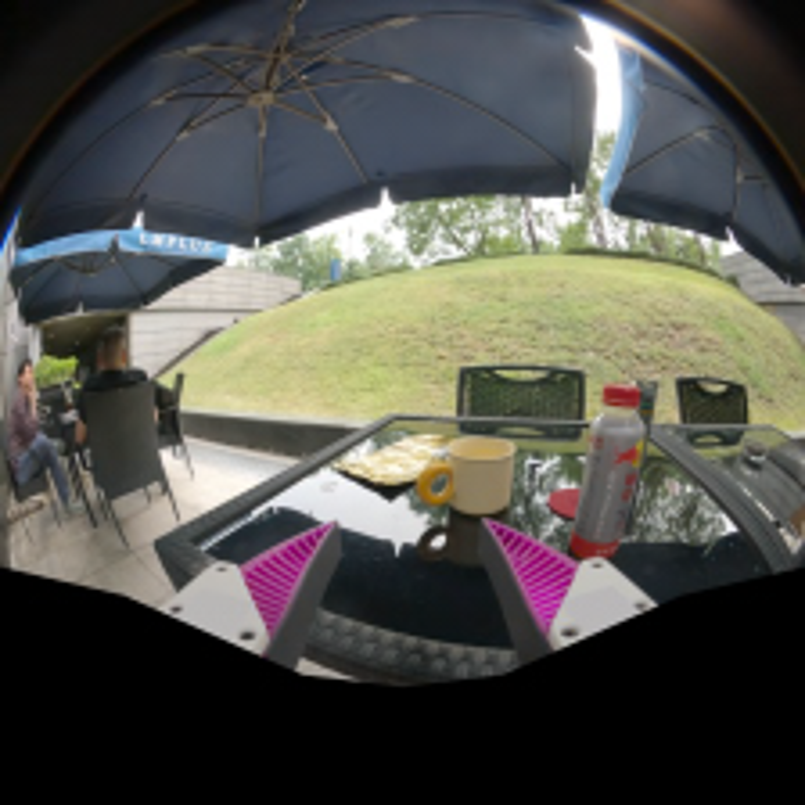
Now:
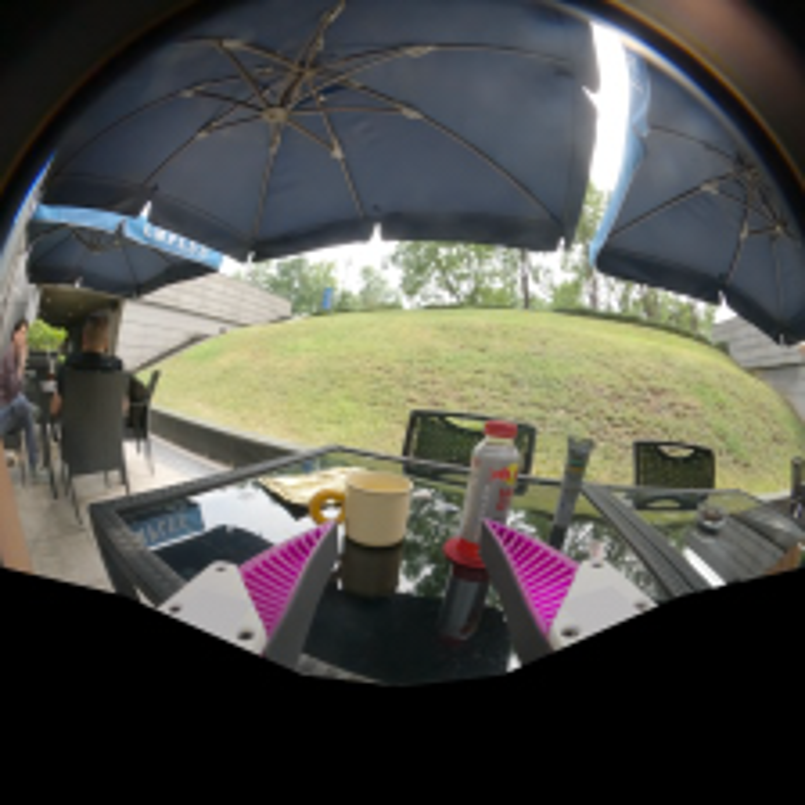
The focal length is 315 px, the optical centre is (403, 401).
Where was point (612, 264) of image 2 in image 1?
[627, 205]
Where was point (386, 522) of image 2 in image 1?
[494, 489]
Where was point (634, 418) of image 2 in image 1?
[660, 354]
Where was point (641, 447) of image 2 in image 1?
[683, 385]
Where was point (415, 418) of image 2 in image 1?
[464, 376]
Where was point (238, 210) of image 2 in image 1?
[236, 198]
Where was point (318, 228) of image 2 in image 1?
[321, 201]
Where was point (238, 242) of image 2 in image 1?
[242, 230]
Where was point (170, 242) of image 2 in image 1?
[170, 245]
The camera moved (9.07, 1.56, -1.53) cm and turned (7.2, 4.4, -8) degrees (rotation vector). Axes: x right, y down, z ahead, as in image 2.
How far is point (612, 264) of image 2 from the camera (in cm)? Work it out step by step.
In image 1: (627, 205)
Lens distortion: too large to triangulate
Depth by eye ≈ 147.9 cm
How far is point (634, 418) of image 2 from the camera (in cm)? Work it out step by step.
In image 1: (660, 354)
Lens distortion: too large to triangulate
Depth by eye ≈ 285.0 cm
